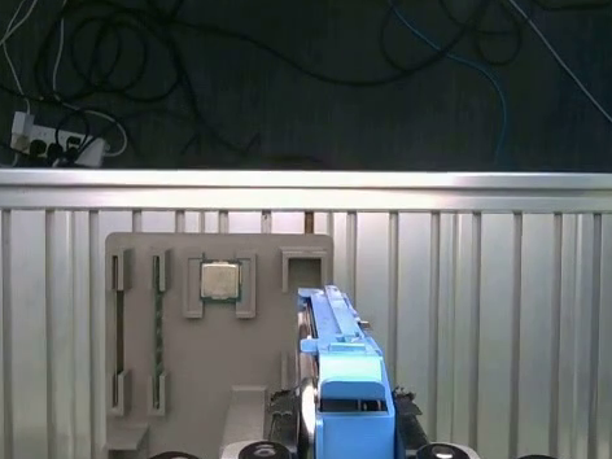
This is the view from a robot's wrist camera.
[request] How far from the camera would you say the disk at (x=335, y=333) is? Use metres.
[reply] The camera is 0.176 meters from the disk at (x=335, y=333).
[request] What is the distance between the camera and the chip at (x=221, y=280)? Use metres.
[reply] Roughly 0.453 meters from the viewpoint.
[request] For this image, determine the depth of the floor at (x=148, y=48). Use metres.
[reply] It's roughly 1.259 meters from the lens.
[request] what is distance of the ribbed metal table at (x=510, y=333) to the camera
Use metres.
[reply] Approximately 0.488 meters.
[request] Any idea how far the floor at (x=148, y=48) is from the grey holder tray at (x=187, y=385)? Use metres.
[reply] It's about 1.027 meters.
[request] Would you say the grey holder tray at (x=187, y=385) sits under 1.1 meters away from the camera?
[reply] yes
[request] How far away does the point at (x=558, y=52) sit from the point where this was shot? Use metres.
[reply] The depth is 1.314 meters.
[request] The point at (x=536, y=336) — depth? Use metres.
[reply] 0.490 meters.
